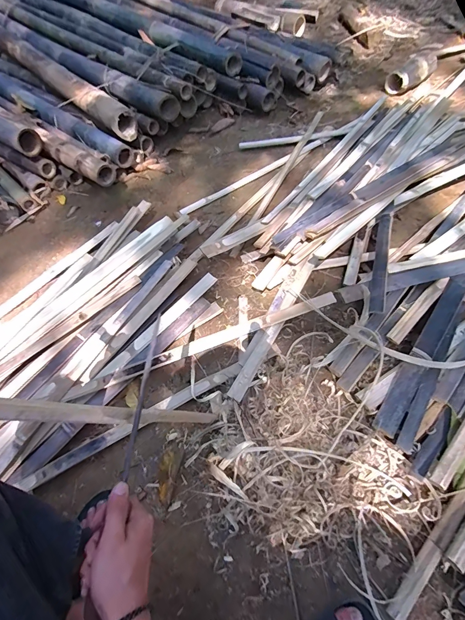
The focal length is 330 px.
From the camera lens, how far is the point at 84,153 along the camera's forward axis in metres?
1.107

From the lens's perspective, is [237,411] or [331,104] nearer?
[237,411]

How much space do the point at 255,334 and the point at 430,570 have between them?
48.7cm

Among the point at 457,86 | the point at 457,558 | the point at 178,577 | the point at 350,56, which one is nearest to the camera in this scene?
the point at 457,558

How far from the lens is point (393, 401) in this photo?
0.630 meters

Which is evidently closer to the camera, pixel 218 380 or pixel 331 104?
pixel 218 380

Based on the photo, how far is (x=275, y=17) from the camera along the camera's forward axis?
172.0 centimetres

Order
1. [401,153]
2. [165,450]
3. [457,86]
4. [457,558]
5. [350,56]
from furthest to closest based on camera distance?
[350,56] > [457,86] > [401,153] > [165,450] > [457,558]

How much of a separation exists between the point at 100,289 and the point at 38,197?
586 millimetres

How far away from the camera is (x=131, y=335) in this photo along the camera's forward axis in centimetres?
80.3

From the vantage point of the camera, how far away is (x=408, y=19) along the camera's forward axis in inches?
69.85

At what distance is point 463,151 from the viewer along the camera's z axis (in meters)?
1.061

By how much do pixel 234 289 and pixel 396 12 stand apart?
2049 mm

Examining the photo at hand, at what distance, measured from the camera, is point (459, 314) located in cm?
73.0

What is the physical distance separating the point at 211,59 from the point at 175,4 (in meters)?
0.786

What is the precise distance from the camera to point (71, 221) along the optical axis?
1127mm

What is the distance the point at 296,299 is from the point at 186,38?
1.408m

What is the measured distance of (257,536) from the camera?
58.5 centimetres

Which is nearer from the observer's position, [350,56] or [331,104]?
[331,104]

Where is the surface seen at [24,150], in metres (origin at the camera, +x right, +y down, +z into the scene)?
(-0.694, -0.531, 1.113)

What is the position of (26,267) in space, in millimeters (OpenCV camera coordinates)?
(-619, -127, 1003)

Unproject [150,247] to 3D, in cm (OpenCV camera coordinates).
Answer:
(-22.5, -17.1, 91.7)

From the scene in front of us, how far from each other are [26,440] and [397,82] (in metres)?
1.768
